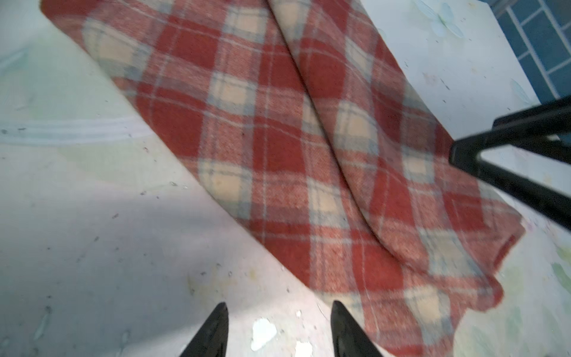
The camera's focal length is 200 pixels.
1. From the camera's point of view, which is nearer: point (432, 204) or point (147, 229)? Answer in a sentence.
Between point (432, 204) and point (147, 229), the one more in the foreground is point (147, 229).
2. Estimate the distance from the camera to point (310, 203). Answer in a sentence.
The distance between the lens and point (310, 203) is 17.9 cm.
3. Distance between point (273, 83) and point (147, 229) please
Answer in a sentence.
A string stretched from point (273, 83) to point (147, 229) would measure 16.9 cm.
